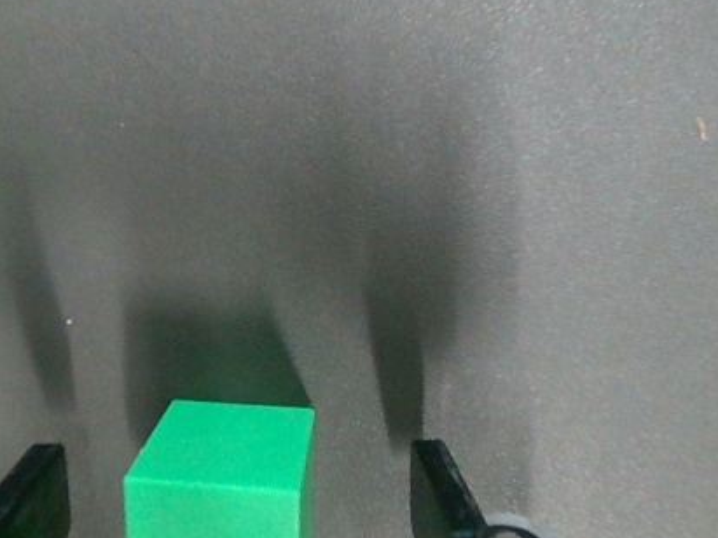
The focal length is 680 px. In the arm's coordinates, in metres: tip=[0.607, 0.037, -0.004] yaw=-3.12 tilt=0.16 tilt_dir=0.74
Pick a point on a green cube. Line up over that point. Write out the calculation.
Green cube: pixel (219, 512)
Where the gripper would land: (240, 494)
Error right in the image: about 0.001 m
Error up in the image: about 0.015 m (measured parallel to the ground, though from here the point appears below the landing spot)
Image right, in the arm's axes = (cos(yaw), sin(yaw)) = (cos(-3.12), sin(-3.12)) = (-1.000, -0.022)
Image up, in the arm's axes = (-sin(yaw), cos(yaw)) = (0.022, -1.000)
Move = error right * image right + error up * image up = 0.001 * (-1.000, -0.022) + 0.015 * (0.022, -1.000) = (-0.001, -0.015) m
New position = tip + move = (0.607, 0.037) + (-0.001, -0.015) = (0.606, 0.022) m
Distance to move = sqrt((-0.001)^2 + (-0.015)^2) = 0.015 m
Already lined up (within 0.02 m)? 0.015 < 0.02, so yes
